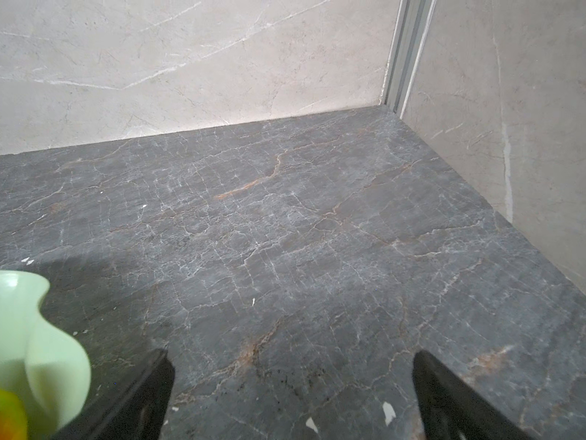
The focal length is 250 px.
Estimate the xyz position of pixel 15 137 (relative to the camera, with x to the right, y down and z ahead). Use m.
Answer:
(-0.403, -0.113, 0.363)

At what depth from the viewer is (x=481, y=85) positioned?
0.282m

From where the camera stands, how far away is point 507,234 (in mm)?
240

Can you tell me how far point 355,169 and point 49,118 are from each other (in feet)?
1.434

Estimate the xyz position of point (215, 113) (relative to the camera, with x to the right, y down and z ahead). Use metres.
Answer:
(-0.123, -0.157, 0.390)

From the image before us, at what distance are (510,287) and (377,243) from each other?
109 mm

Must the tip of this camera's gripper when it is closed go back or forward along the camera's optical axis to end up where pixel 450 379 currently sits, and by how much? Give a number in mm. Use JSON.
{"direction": "back", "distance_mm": 21}

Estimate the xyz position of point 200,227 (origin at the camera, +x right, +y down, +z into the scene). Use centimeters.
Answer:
(-9.6, 0.7, 25.8)

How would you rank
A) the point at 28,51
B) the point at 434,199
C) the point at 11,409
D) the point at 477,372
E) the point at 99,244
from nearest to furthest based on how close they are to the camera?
1. the point at 11,409
2. the point at 477,372
3. the point at 99,244
4. the point at 434,199
5. the point at 28,51

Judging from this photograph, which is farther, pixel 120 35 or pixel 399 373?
pixel 120 35

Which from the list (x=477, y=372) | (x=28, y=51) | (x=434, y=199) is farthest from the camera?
(x=28, y=51)

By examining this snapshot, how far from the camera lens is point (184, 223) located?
0.862ft

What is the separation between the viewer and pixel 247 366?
6.78 inches

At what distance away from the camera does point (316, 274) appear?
0.713 feet

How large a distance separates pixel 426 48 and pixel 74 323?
0.487m

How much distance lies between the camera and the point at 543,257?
0.725 ft

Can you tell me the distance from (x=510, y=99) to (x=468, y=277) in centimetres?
19.2

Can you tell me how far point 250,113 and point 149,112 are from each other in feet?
0.490

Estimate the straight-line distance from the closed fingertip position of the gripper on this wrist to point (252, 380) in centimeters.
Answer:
9.2

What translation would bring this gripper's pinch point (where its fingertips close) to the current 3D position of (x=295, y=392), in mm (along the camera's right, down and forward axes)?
(1, 55, 66)

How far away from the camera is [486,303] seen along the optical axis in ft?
0.635

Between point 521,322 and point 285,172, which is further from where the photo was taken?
point 285,172

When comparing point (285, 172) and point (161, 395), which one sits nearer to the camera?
point (161, 395)

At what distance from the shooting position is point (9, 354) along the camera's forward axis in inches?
6.26

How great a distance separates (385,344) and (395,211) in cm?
13.2

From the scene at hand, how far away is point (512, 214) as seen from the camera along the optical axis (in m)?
0.271

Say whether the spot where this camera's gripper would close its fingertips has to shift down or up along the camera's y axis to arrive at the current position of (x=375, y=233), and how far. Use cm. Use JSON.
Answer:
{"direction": "up", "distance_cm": 3.7}
